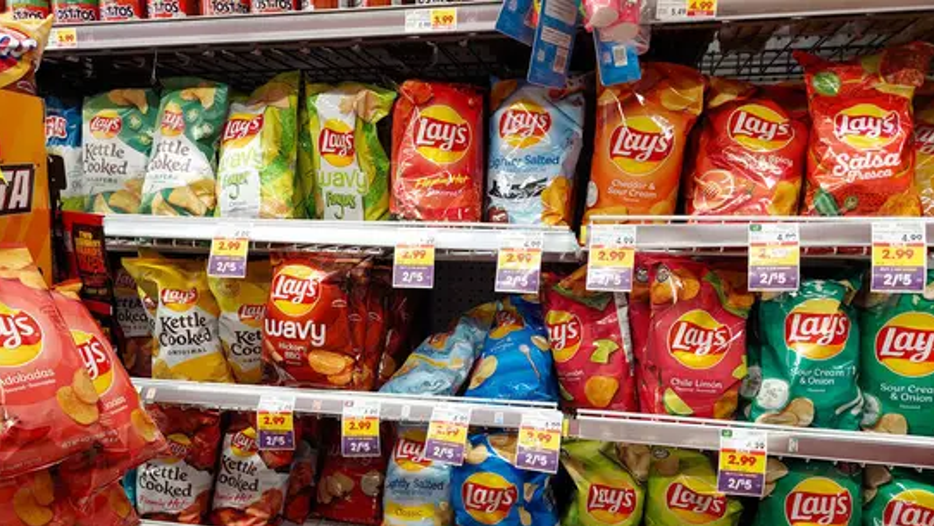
**Question:** depth of the orange lay's bag at column 864, row 131
Report lengths in meters.
**Answer:** 1.75 metres

**Question:** The red lay's bag at column 436, row 152 vs pixel column 12, row 387, which is nearer the lens?
**Answer:** pixel column 12, row 387

**Question:** How far is the blue lay's bag at column 535, row 152 from where the picture was taken, in meters?
**Answer:** 1.92 metres

**Question:** Distance, the green lay's bag at column 809, row 357 to the blue lay's bag at column 535, row 152, in meters?
**Answer:** 0.64 metres

**Question:** Checking: how far is pixel column 285, row 109 from my camera right now, in meters?
**Answer:** 2.03 metres

**Question:** How far do you reckon pixel column 772, row 271 is from the red lay's bag at column 436, row 152, in meters?
**Answer:** 0.68 metres

